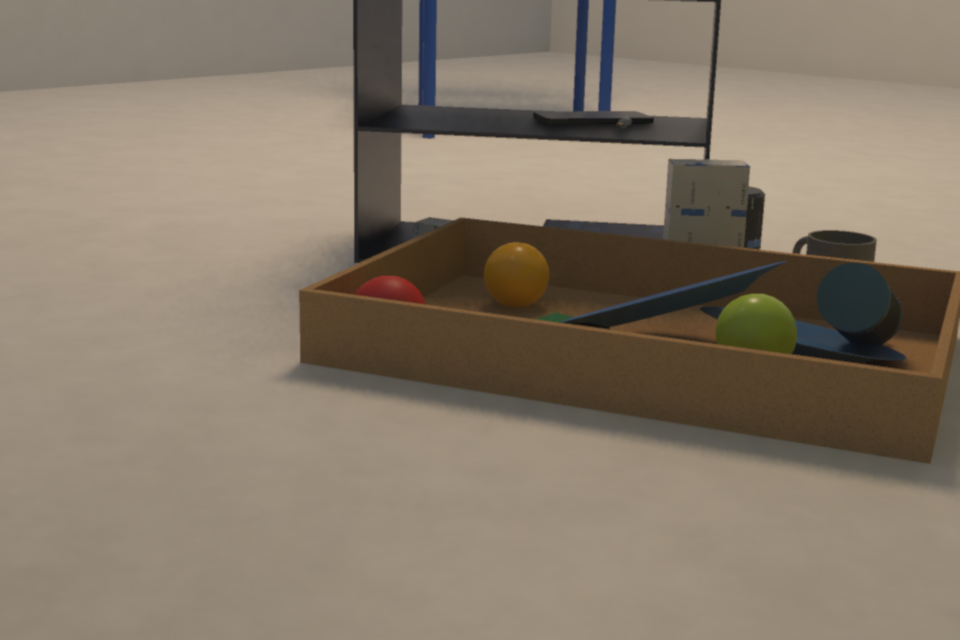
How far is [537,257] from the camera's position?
146.5 centimetres

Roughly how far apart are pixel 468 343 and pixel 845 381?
0.344 metres

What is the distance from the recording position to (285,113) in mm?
3122

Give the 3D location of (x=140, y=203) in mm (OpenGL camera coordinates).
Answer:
(-535, 184, -2036)

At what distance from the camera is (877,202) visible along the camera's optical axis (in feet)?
7.185

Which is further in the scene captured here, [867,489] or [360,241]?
[360,241]

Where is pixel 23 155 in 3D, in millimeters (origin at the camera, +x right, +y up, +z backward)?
(-865, 312, -2447)

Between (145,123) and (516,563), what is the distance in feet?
7.367

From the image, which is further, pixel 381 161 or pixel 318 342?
pixel 381 161

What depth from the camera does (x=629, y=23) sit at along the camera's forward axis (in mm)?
4850

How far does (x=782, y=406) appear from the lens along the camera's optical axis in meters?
1.109

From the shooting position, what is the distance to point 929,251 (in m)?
1.839

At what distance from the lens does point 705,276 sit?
4.958ft

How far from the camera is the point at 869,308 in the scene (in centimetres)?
124.2

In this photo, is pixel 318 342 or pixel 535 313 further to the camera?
pixel 535 313

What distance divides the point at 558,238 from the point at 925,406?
60.1cm

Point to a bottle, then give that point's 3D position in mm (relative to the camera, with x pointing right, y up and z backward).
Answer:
[859,304], at (366, 15, -1247)

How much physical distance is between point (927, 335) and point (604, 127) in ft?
1.651
